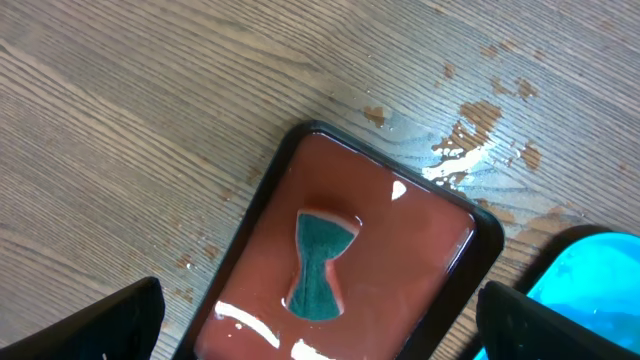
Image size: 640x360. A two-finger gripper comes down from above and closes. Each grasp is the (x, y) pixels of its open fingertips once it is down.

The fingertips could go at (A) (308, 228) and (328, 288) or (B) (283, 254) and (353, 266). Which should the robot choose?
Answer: B

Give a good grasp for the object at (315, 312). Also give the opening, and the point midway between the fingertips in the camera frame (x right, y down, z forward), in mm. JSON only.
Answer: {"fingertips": [[287, 252], [350, 265]], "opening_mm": 58, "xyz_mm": [-2, 70, 290]}

